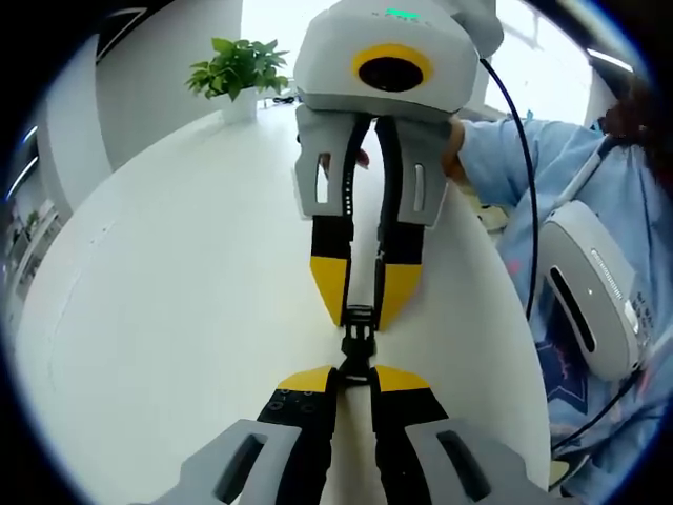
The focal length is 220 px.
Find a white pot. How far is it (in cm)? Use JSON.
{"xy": [239, 110], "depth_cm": 57.9}
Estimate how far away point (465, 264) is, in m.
0.190
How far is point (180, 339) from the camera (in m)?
0.128
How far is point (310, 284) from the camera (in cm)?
17.0
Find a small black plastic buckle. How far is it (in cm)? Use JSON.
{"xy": [359, 344], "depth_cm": 13.3}
